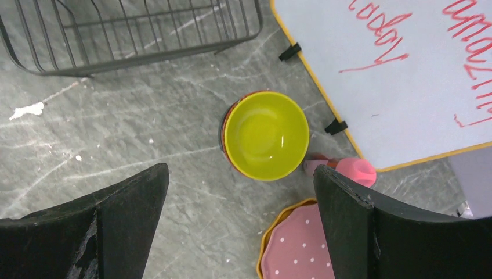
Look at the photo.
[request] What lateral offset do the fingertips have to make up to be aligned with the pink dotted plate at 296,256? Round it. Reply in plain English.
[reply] Looks like 8 centimetres to the right.
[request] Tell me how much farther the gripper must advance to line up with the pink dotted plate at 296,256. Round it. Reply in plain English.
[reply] That'd be 4 centimetres.
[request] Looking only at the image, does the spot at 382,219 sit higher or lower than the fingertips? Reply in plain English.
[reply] In the image, the spot at 382,219 appears lower than the fingertips.
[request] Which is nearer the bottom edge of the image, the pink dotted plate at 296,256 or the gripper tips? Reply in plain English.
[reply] The pink dotted plate at 296,256 is closer to the bottom edge than the gripper tips.
